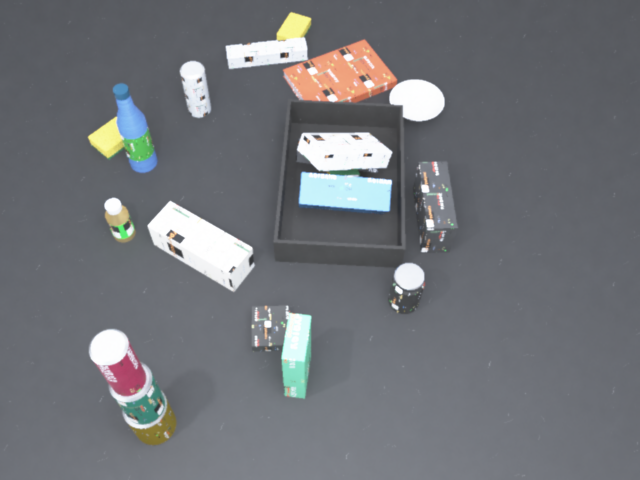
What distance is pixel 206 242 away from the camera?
4.532ft

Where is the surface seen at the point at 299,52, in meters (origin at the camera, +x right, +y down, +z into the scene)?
(-0.050, -0.461, 1.725)

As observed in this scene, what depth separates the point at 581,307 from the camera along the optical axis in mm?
1400

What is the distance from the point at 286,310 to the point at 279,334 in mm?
52

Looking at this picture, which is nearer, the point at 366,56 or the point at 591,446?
the point at 591,446

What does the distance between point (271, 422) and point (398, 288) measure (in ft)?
1.11

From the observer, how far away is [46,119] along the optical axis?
5.371 ft

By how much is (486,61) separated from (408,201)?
0.48 m

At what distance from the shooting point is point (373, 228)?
1.49 m

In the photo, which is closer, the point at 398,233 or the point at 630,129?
the point at 398,233

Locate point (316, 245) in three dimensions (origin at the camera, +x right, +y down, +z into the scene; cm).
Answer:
(-0.7, 1.1, 138.3)

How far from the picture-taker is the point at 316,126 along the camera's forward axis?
1.63 meters

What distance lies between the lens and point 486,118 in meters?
1.66

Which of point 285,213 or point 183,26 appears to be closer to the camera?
point 285,213

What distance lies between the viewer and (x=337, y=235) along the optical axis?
1477 mm

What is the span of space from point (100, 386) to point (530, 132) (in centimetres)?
109.3

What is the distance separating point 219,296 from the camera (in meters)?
1.40
